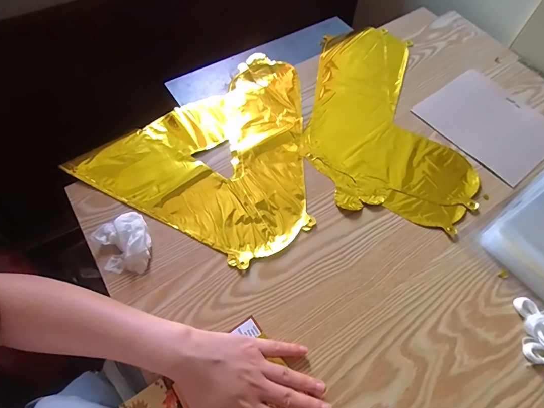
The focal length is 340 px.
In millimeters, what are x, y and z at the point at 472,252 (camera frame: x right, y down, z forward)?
(263, 63, 451)

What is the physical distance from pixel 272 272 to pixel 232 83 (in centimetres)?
36.5

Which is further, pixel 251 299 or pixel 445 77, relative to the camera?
pixel 445 77

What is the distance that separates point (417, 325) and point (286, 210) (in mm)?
213

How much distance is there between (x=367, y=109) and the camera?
1.894ft

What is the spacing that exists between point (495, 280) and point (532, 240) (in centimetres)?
7.5

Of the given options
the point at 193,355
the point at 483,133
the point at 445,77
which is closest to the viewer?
the point at 193,355

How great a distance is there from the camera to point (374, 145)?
54.2cm

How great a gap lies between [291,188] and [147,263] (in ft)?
0.717

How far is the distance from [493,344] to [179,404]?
354 millimetres

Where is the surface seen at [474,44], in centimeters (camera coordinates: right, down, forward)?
(39.9, -31.5, 67.6)

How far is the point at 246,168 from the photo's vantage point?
50.5 cm

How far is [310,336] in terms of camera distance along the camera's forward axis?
389 mm

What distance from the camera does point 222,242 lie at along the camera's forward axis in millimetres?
446

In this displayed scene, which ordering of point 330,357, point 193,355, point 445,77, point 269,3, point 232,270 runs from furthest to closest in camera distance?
1. point 269,3
2. point 445,77
3. point 232,270
4. point 330,357
5. point 193,355

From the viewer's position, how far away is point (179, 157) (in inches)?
20.33

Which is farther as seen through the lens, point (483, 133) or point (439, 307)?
point (483, 133)

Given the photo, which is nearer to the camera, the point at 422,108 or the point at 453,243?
the point at 453,243

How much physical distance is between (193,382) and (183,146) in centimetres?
33.8

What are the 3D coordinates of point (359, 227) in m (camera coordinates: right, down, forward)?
(0.119, 0.033, 0.464)

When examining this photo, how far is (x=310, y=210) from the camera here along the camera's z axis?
47.6 centimetres

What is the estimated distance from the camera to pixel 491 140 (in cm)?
55.6

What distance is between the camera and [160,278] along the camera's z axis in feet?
1.374
